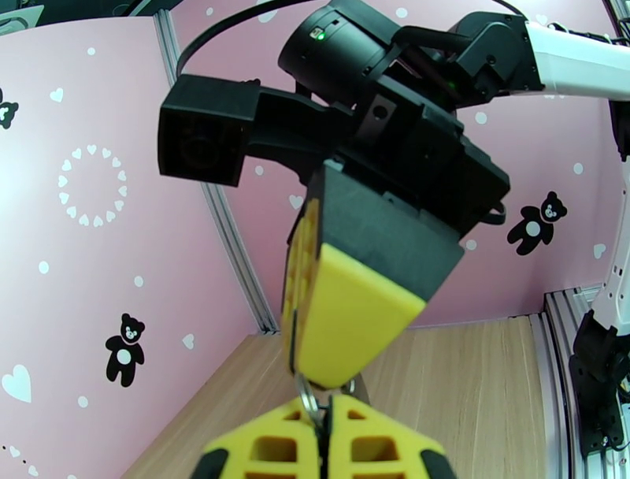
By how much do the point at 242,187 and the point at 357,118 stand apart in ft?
2.374

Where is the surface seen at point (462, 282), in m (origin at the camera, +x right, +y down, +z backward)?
(0.300, 0.077, -0.666)

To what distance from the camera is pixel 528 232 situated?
570mm

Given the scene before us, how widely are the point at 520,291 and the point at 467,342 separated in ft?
0.612

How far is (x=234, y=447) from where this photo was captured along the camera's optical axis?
6.1 cm

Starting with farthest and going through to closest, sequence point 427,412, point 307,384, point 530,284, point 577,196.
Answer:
point 530,284 > point 577,196 > point 427,412 > point 307,384

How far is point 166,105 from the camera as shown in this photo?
11.1cm

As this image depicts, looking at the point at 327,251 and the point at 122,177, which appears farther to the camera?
the point at 122,177

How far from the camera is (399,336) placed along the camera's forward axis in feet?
2.154

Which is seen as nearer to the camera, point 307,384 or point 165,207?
point 307,384

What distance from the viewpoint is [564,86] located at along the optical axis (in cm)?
14.9

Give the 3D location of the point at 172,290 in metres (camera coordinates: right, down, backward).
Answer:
(-0.344, 0.100, -0.698)

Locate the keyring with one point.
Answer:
(306, 397)

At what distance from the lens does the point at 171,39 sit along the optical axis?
722mm

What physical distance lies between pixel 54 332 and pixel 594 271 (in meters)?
1.087

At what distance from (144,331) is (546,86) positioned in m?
0.744

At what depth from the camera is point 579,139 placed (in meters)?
0.456

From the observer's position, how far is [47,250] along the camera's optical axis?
0.436m
